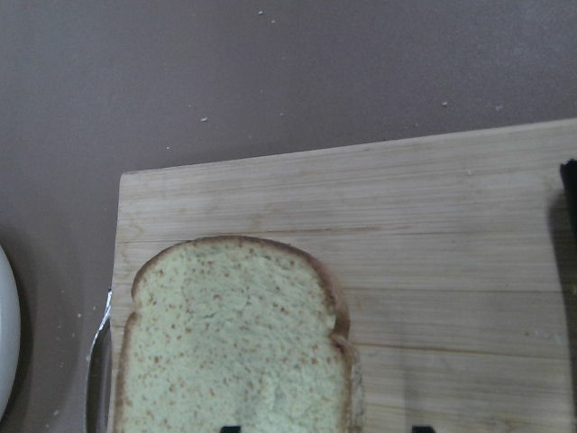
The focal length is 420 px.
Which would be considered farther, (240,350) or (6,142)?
(6,142)

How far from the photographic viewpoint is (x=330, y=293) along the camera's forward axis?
0.540 ft

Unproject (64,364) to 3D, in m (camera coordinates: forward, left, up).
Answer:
(0.260, 0.141, -0.094)

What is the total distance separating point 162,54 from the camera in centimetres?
27.1

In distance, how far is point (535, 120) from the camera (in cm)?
17.8

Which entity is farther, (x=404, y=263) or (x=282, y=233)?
(x=282, y=233)

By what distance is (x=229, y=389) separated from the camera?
173mm

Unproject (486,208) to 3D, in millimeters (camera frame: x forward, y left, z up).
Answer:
(165, -78, 2)

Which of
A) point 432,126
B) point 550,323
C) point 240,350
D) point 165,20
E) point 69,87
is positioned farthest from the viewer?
point 69,87

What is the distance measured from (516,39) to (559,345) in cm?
13.2

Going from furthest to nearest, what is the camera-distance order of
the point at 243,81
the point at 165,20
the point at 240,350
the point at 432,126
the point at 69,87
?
the point at 69,87
the point at 165,20
the point at 243,81
the point at 432,126
the point at 240,350

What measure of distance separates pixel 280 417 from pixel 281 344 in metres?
0.027

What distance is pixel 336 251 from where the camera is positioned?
0.185 m

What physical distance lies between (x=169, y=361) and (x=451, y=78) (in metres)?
0.184

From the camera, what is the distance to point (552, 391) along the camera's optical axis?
147 mm

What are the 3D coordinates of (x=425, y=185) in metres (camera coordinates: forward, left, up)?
(0.175, -0.057, 0.012)

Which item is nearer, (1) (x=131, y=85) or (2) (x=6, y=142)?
(1) (x=131, y=85)

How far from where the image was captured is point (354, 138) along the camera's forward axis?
0.687 ft

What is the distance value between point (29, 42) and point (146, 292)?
0.258m

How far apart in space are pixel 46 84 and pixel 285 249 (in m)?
0.253

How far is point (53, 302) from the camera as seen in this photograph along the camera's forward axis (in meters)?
0.273

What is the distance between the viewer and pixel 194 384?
180mm

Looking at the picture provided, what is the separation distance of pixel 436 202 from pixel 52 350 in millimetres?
250
